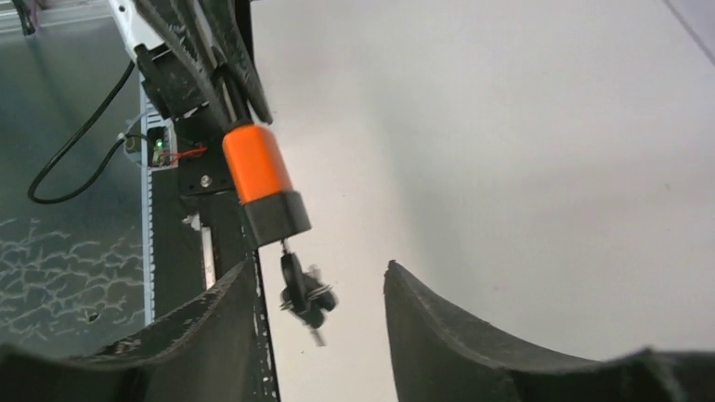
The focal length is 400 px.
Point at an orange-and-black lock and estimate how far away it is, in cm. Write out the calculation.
Location: (270, 200)
Endpoints: (242, 125), (286, 238)
Span in the image = √((286 - 242)² + (238 - 125)²) = 121 px
Physical span ≈ 4.2 cm
Distance from the camera = focal length × physical span / span in the image = 400 × 4.2 / 121 = 13.9 cm
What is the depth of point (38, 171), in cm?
51.4
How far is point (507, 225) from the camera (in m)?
0.49
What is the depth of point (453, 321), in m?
0.09
